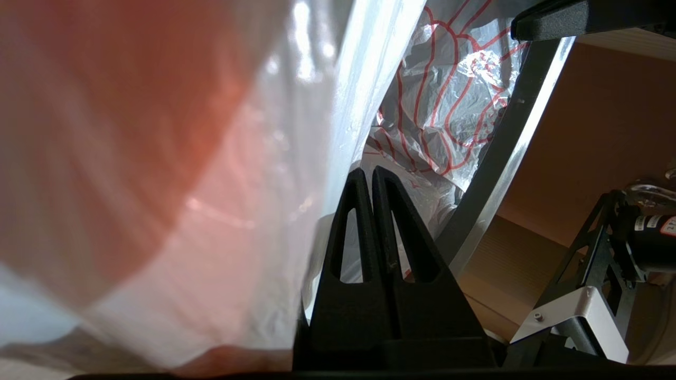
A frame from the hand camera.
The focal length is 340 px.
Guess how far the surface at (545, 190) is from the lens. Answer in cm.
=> From the lens, the surface at (545, 190) is about 127.6 cm away.
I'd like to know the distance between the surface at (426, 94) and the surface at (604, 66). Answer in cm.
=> The direct distance between the surface at (426, 94) and the surface at (604, 66) works out to 103.9 cm.
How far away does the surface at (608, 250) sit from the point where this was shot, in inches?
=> The surface at (608, 250) appears at a camera distance of 22.7 in.
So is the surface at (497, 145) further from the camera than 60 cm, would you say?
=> no
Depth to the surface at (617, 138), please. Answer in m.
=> In camera coordinates, the surface at (617, 138) has a depth of 1.022 m.
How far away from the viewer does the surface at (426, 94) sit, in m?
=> In camera coordinates, the surface at (426, 94) has a depth of 0.221 m.
